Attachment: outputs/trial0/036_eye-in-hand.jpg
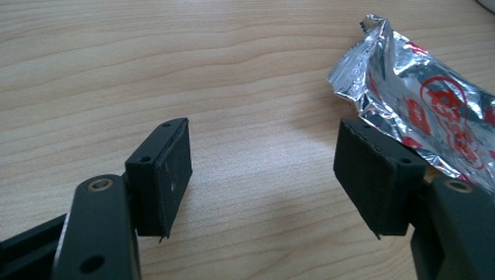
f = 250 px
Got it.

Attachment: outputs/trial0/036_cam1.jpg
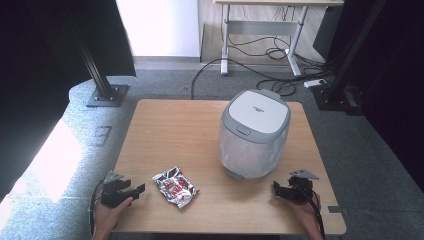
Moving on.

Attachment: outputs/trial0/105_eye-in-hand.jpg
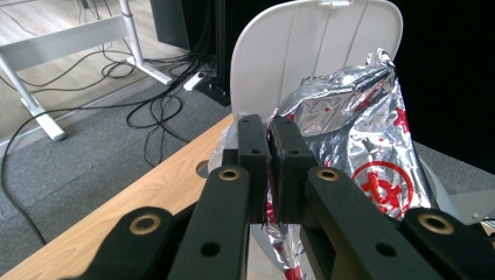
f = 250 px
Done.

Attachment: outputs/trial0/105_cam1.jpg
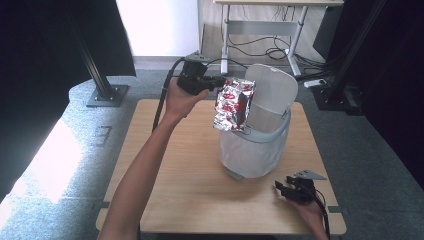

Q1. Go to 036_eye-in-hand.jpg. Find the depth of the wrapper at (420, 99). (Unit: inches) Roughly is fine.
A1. Looking through the camera, the wrapper at (420, 99) is about 7 inches away.

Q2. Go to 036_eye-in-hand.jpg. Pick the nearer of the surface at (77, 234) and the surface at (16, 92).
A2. From the camera's viewpoint, the closer of the surface at (77, 234) and the surface at (16, 92) is the surface at (77, 234).

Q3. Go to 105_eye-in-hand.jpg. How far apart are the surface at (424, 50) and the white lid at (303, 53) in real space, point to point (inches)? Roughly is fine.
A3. The vector from the surface at (424, 50) to the white lid at (303, 53) has a length of 45 inches.

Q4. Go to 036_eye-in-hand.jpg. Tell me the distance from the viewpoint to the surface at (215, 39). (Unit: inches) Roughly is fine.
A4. The surface at (215, 39) has a depth from the camera of 7 inches.

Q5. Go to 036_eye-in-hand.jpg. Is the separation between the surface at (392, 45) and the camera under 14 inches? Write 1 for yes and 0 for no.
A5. 1

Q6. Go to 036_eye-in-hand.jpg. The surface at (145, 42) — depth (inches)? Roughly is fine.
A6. Along the camera's viewing axis, the surface at (145, 42) is 6 inches out.

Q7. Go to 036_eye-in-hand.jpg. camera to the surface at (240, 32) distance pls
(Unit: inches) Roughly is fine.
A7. Seen from the camera, the surface at (240, 32) lies at a depth of 7 inches.

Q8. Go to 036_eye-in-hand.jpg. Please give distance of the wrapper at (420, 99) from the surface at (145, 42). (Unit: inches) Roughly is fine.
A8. Going straight from the wrapper at (420, 99) to the surface at (145, 42) covers 7 inches.

